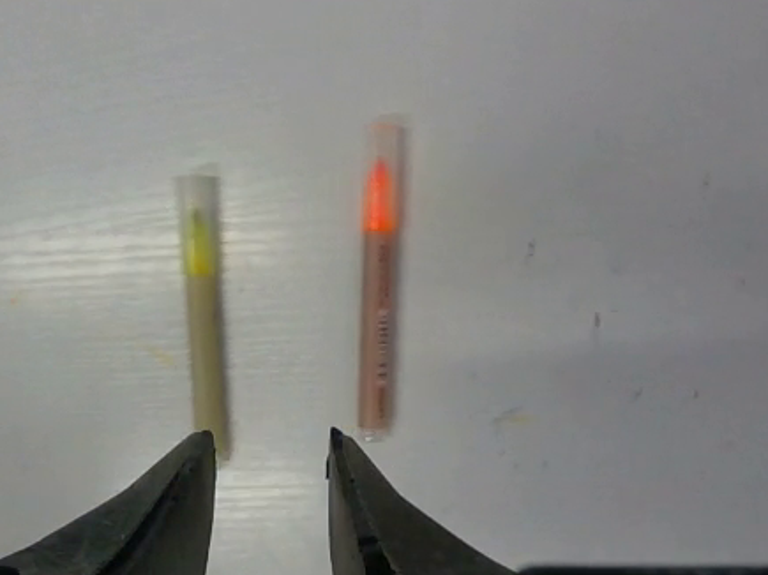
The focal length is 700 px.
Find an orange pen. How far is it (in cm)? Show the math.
Location: (382, 210)
Edge pixels: (373, 438), (386, 119)
Span in pixels = √((386 − 373)² + (438 − 119)²) = 319 px
Actual span ≈ 12.3 cm
Distance from the camera = focal length × actual span / span in pixels = 700 × 12.3 / 319 = 27.0 cm
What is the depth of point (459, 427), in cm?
27.1
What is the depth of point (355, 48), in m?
0.256
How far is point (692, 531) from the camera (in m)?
0.259
